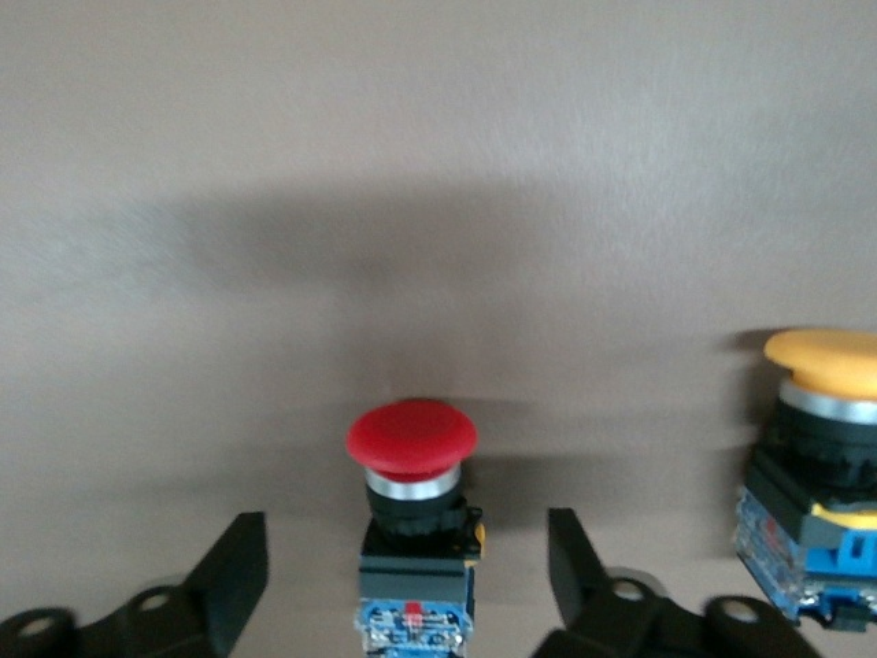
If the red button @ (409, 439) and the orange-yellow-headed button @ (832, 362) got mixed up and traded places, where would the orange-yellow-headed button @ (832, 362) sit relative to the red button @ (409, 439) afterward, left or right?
left

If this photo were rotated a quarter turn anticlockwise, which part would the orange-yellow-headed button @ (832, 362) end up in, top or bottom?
top

